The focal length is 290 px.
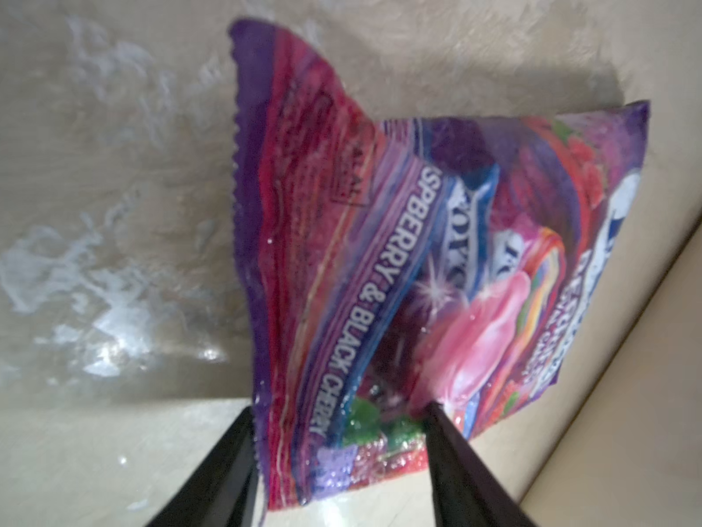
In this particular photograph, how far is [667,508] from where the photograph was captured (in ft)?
0.500

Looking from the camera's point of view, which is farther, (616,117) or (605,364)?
(605,364)

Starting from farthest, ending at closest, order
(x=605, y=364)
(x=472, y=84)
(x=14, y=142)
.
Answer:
(x=605, y=364) > (x=472, y=84) > (x=14, y=142)

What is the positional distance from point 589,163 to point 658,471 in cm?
16.9

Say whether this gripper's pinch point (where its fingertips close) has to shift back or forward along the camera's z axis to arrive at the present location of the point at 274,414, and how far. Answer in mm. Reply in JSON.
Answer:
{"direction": "back", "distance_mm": 18}

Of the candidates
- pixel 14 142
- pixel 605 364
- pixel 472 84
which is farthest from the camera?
pixel 605 364

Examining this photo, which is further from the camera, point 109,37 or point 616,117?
point 616,117

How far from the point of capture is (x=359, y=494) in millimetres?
145

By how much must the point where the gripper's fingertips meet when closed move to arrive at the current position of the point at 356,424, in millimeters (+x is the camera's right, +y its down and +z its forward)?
(5, -8, -14)

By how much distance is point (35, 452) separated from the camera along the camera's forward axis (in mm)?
83

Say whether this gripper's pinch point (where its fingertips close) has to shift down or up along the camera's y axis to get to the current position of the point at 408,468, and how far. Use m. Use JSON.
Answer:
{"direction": "down", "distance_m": 0.018}

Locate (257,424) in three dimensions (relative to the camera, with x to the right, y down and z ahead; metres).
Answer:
(-0.025, 0.040, 0.079)

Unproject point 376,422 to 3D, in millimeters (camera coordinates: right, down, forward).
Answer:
(7, 41, 83)

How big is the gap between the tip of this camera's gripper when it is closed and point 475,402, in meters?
0.046

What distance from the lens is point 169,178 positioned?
75 millimetres

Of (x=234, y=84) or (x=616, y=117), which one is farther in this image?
(x=616, y=117)

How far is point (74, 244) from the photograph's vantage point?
7.1 centimetres

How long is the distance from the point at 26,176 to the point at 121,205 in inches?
0.73

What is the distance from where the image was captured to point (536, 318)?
95mm

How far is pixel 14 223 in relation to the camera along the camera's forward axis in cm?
6.6

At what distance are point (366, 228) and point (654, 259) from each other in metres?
0.211

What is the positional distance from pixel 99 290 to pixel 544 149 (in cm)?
12.7

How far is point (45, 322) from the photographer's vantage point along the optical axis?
0.243 feet

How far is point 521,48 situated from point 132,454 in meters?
0.181

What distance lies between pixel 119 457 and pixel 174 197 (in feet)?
0.265

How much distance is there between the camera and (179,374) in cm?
9.2

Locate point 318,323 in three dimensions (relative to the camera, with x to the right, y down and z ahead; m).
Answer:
(-0.008, 0.013, 0.070)
